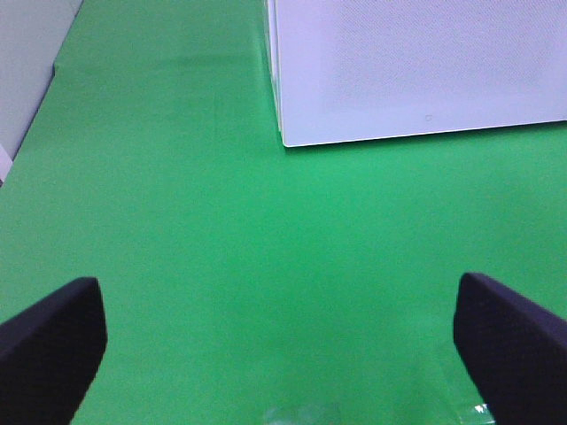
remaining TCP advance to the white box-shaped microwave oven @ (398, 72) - 41.8 centimeters
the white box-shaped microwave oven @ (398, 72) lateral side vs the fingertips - right
